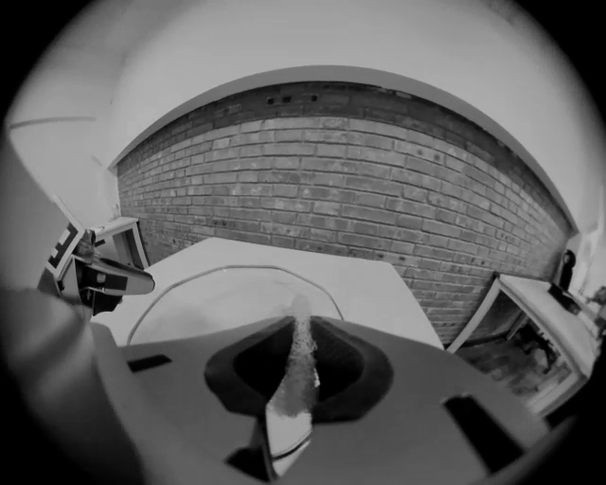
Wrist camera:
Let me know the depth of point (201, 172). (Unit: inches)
24.9

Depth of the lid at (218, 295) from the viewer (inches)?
11.6

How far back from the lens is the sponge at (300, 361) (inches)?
3.6

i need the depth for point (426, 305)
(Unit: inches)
24.7

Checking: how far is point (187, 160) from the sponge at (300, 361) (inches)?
40.9

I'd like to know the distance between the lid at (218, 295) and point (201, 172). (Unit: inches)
27.9

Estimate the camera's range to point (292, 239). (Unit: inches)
25.8

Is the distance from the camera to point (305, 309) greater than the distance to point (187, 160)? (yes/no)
No

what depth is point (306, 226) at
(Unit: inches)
24.5

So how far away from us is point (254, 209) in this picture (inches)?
25.4

